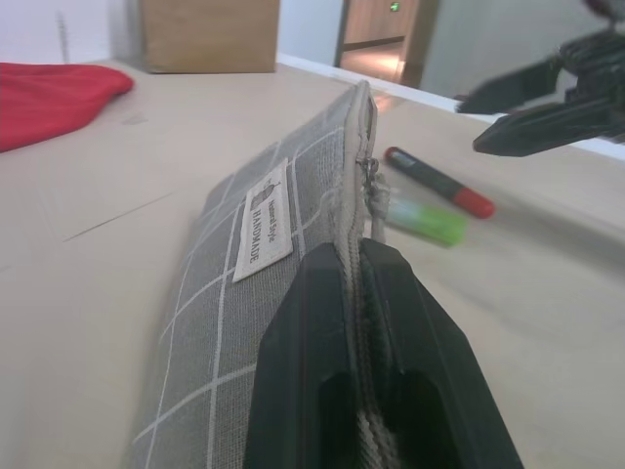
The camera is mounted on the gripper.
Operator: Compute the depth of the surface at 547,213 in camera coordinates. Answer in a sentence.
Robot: Looking through the camera, the surface at 547,213 is about 350 mm away.
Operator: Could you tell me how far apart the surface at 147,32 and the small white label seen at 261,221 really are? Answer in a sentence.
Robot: The distance separating the surface at 147,32 and the small white label seen at 261,221 is roughly 561 mm.
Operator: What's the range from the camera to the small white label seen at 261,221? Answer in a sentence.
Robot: As far as I can tell, the small white label seen at 261,221 is 150 mm from the camera.
